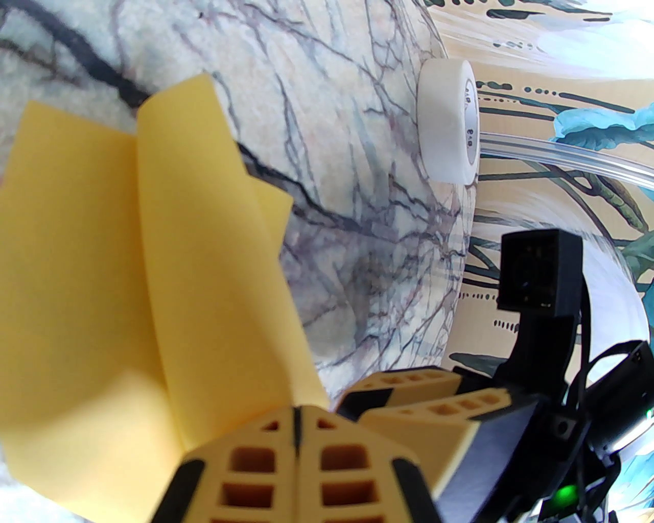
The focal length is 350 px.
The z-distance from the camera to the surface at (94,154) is 0.07 m.
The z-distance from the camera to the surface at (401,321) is 0.28 m.
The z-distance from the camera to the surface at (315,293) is 0.16 m.
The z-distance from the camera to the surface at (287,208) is 0.13 m.
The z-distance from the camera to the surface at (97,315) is 0.08 m.
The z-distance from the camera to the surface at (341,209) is 0.17 m.
